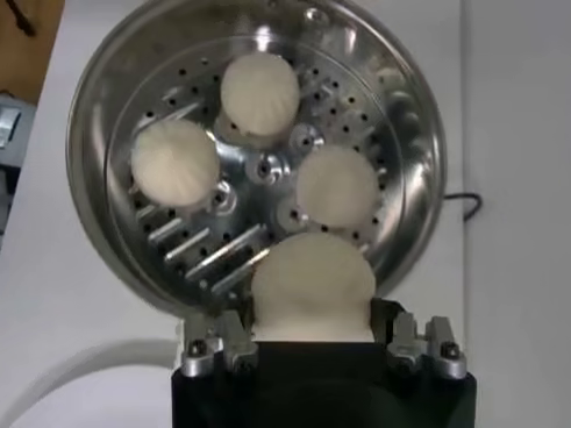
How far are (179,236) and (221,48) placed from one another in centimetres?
19.3

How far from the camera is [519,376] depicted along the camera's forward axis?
501 mm

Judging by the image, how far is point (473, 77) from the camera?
58.9cm

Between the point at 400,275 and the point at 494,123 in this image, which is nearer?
the point at 400,275

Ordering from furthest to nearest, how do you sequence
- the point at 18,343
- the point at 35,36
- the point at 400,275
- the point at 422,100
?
the point at 35,36, the point at 18,343, the point at 422,100, the point at 400,275

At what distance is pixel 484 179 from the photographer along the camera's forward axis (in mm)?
551

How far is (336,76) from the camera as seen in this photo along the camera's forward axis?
1.280 ft

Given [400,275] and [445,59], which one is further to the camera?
[445,59]

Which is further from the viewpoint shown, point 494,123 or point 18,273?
point 494,123

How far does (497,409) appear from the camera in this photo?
1.599 feet

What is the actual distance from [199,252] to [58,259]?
230mm

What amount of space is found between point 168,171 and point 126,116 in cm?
8.3

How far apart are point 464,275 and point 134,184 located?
1.437ft

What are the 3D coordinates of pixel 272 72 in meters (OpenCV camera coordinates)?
(-0.012, -0.129, 0.349)

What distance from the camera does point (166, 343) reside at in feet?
1.498

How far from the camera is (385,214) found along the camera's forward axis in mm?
363

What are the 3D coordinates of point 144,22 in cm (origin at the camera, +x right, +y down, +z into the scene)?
(-11.3, -15.4, 30.7)

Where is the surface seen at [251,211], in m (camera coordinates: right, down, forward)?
(-0.031, -0.003, 0.357)

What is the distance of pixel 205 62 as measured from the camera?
38.4cm

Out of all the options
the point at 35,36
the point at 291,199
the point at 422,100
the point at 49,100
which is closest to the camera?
the point at 422,100

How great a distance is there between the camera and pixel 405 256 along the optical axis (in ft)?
0.966

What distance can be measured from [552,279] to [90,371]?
2.050 feet

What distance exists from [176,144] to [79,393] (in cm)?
30.3
